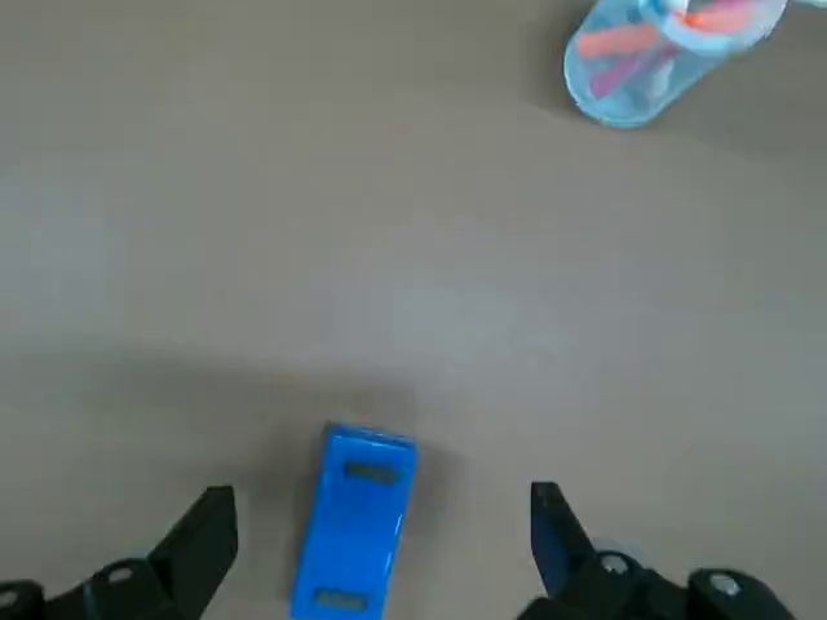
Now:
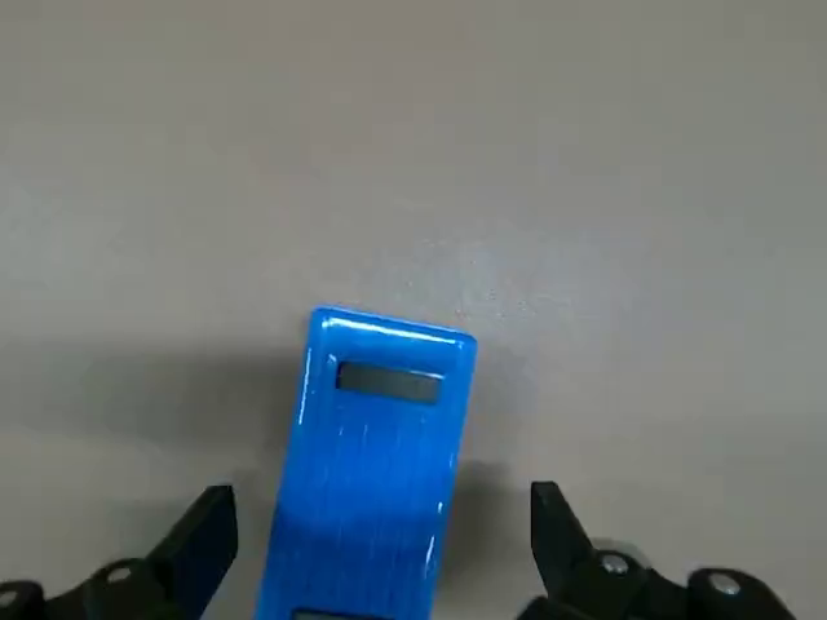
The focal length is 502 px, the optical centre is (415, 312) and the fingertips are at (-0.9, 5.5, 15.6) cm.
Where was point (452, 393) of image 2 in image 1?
[404, 479]
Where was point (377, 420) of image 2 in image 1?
[364, 493]
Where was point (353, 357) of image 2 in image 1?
[352, 459]
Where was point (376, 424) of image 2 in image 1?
[362, 495]
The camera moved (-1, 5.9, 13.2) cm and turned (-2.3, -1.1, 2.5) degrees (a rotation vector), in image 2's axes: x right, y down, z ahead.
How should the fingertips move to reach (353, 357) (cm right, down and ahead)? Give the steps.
Same point in image 1: (352, 459)
Lens distortion: small
With the camera's turn undone = (352, 459) rotated by (2.3, 1.1, -2.5) degrees = (368, 439)
Shift in y = 439 - 357 = 82 px
Pixels from centre = 439 - 312 = 127 px
Depth = (focal length · move down - pixels from centre · move ahead) / shift = (502 · 5.9 - 127 · 13.2) / 82 = (2961.8 - 1676.4) / 82 = 1285.4 / 82 = 15.7 cm
Right of the camera = (x - centre x) · depth / focal length = (353 - 415) · 15.7 / 502 = -1.9 cm
Down from the camera = (y - centre y) · depth / focal length = (357 - 312) · 15.7 / 502 = 1.4 cm
From the fingertips = (right, down, depth) - fingertips = (-1.9, 1.4, 15.7) - (-0.9, 5.5, 15.6) = (-1.0, -4.1, 0.1) cm
If I closed now, would that point be between the fingertips? no
